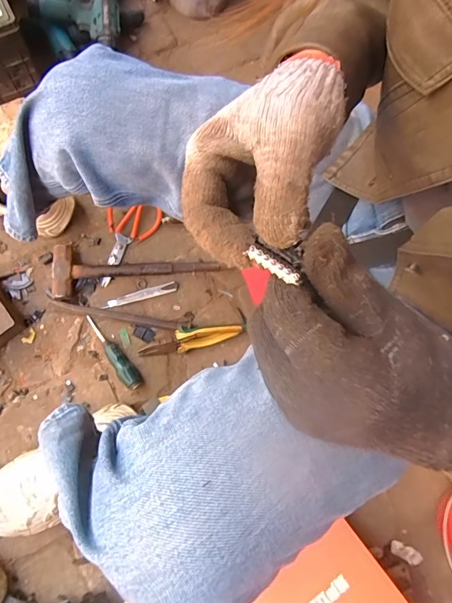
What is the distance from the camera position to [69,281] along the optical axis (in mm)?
701

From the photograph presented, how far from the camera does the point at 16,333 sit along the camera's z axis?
0.700 m

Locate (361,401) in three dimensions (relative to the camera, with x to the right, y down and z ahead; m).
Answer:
(0.053, 0.038, 0.177)

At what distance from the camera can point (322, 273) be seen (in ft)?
0.606

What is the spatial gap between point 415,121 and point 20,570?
0.813m

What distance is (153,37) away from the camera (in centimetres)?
82.0

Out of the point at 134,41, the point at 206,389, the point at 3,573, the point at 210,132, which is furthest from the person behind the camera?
the point at 134,41

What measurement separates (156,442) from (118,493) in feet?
0.129

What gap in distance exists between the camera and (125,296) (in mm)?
739

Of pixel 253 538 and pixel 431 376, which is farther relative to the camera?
pixel 253 538

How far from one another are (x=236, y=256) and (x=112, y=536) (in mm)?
210

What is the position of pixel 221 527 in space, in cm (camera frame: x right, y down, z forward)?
(-0.6, 13.4, 27.0)

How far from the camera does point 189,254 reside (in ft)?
2.571

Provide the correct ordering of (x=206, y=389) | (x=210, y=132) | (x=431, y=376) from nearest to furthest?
1. (x=431, y=376)
2. (x=210, y=132)
3. (x=206, y=389)

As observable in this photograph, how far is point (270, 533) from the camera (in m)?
0.286

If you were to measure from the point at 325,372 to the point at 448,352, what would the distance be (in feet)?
0.206

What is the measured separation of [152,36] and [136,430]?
87.8 cm

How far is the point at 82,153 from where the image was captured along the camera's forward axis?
1.171 ft

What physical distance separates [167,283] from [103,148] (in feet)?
1.385

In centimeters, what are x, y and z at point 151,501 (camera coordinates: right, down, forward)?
(-5.0, 12.3, 27.3)

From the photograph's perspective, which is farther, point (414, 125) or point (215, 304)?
point (215, 304)

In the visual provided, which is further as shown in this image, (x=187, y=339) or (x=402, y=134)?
(x=187, y=339)

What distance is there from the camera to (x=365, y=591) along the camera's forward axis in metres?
0.671
